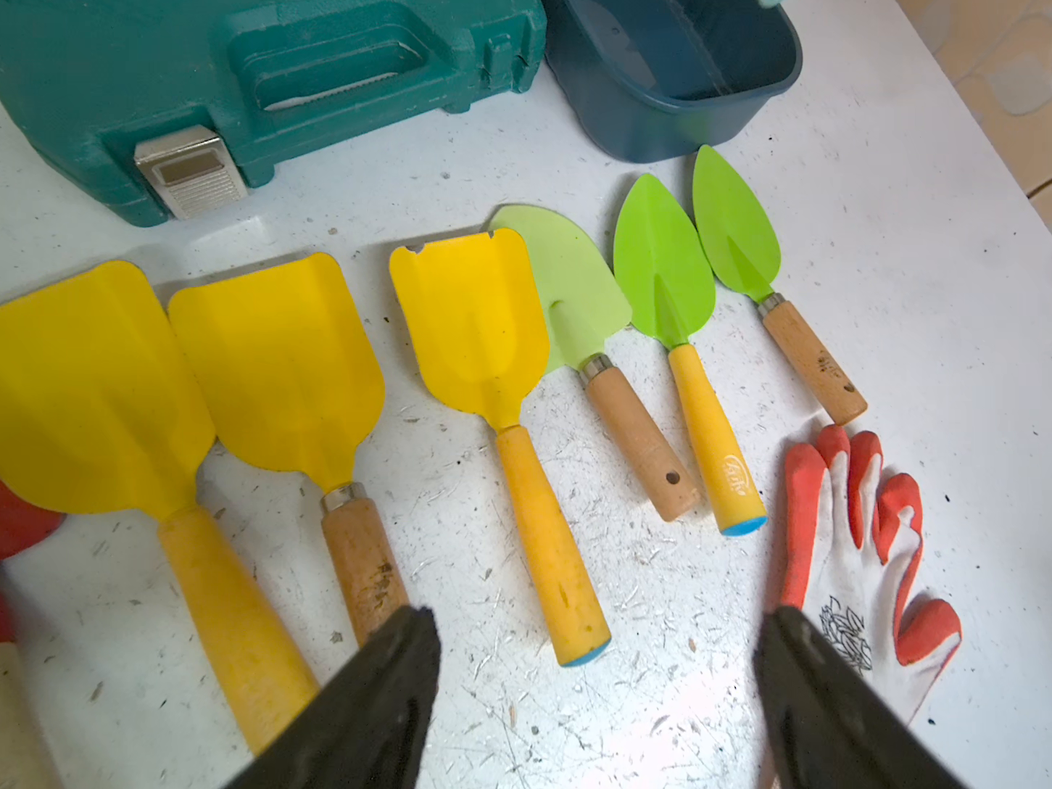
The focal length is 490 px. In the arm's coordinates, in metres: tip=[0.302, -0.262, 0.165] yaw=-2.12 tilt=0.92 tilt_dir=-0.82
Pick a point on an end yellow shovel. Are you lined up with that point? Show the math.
End yellow shovel: pixel (61, 382)
Spot straight below the gripper: (490, 599)
Gap right in the picture ≈ -0.178 m
Gap up in the picture ≈ 0.076 m
Picture right, in the arm's axes = (cos(yaw), sin(yaw)) = (cos(-2.12), sin(-2.12)) = (-0.522, -0.853)
Picture up, in the arm's axes = (-sin(yaw), cos(yaw)) = (0.853, -0.522)
Move = gap right × picture right + gap up × picture up = -0.178 × (-0.522, -0.853) + 0.076 × (0.853, -0.522) = (0.158, 0.112) m
Target = tip + move = (0.302, -0.262) + (0.158, 0.112) = (0.460, -0.150) m
Length of the move = √(0.158² + 0.112²) = 0.194 m
Lined up (within 0.02 m)? 0.194 ≥ 0.02, so no
